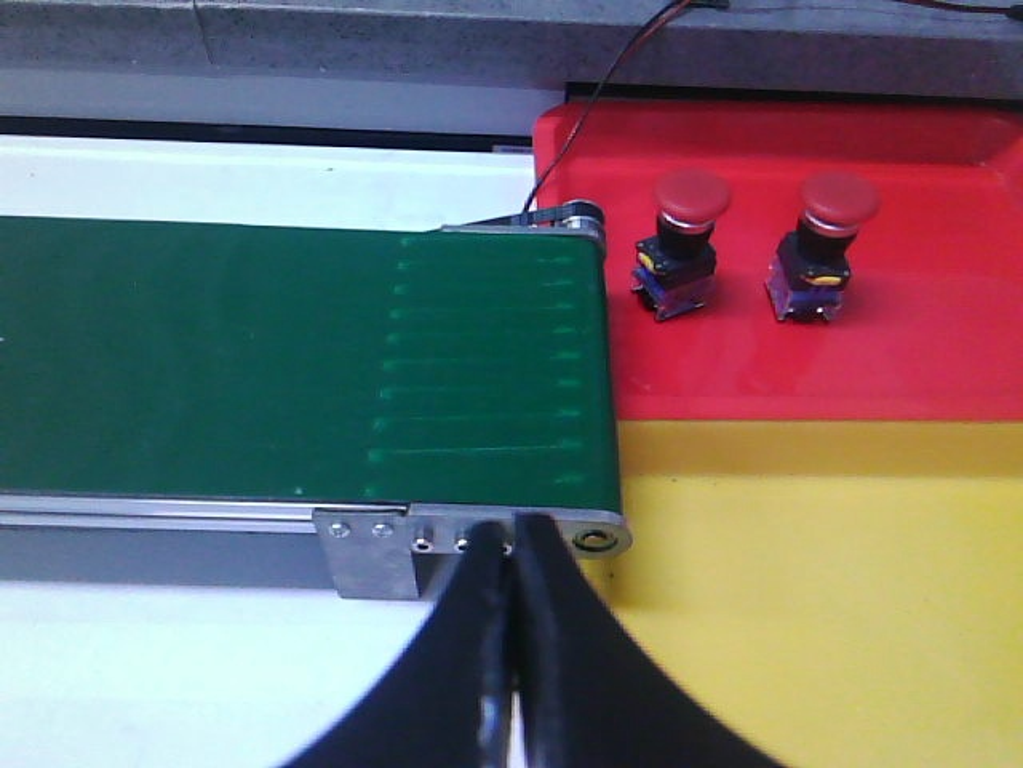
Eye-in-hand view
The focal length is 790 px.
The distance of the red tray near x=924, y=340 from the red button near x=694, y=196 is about 6 in.
